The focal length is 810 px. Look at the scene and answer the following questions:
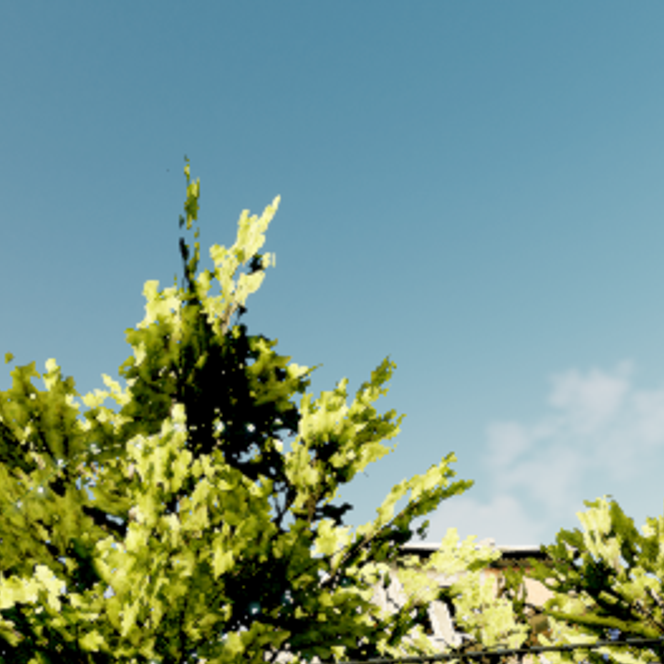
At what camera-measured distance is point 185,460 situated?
7622 mm

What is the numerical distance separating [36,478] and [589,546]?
39.4 feet

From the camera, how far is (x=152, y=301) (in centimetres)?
840

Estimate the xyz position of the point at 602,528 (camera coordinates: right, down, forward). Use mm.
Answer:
(5402, 4093, 16213)

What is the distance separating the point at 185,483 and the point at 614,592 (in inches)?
467

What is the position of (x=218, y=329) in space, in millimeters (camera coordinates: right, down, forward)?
(-1331, 45, 9298)

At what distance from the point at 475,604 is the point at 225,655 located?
14.2 meters

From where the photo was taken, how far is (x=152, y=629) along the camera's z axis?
6.24m

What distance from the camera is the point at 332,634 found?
7.84m

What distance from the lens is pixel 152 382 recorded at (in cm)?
816

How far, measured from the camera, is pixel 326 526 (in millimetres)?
9007

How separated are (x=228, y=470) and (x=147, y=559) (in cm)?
142

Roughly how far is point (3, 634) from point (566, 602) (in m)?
14.5

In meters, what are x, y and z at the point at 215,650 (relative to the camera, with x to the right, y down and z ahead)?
(-1.00, 2.74, 6.55)

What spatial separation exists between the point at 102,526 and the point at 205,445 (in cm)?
140

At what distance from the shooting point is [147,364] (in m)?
8.06

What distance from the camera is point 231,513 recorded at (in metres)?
7.30

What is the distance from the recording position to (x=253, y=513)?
7.55 metres
